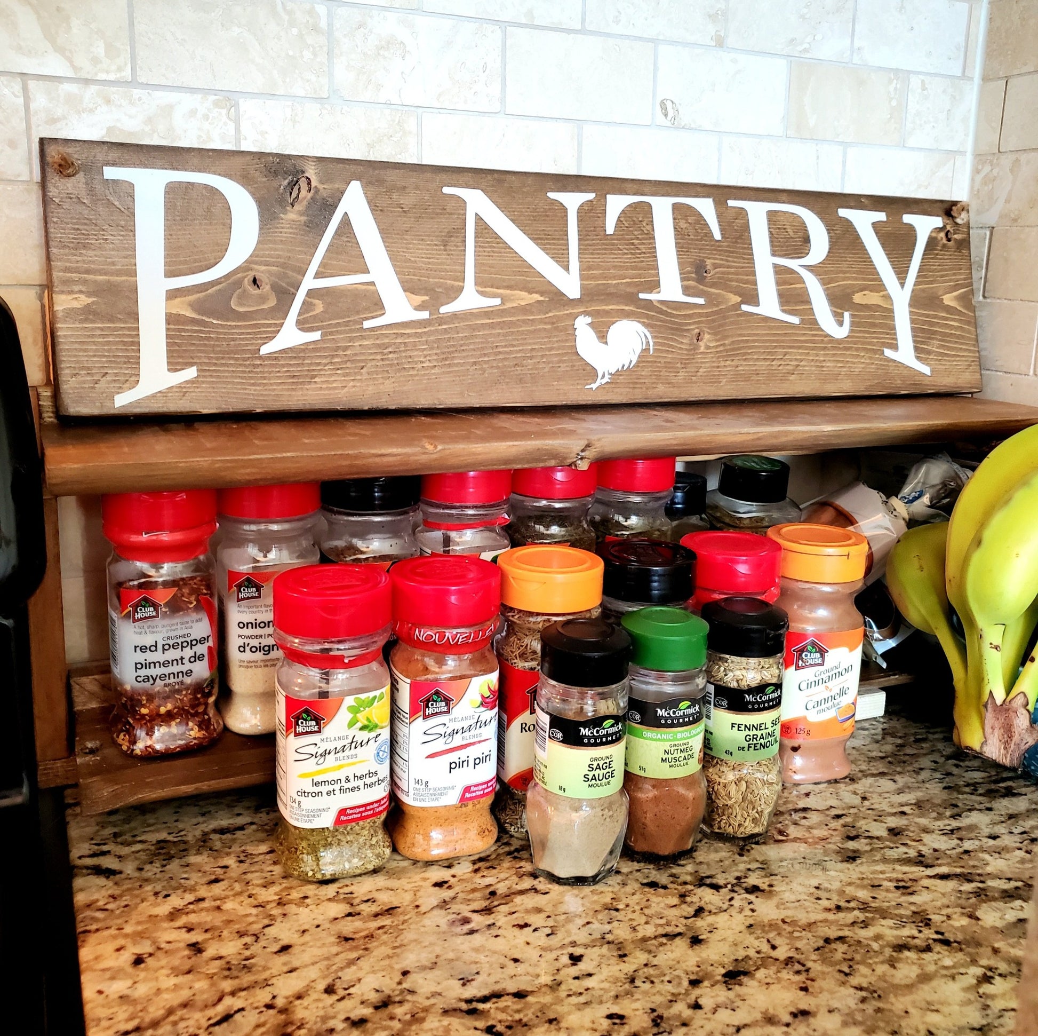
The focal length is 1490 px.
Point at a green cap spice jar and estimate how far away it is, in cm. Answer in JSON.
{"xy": [664, 730], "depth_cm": 65.7}
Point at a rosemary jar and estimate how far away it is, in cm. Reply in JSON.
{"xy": [519, 655], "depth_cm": 68.5}
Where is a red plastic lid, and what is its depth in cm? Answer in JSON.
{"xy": [331, 602], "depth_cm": 62.5}
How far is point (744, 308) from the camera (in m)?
0.856
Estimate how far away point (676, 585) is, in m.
0.694
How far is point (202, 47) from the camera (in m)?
0.740
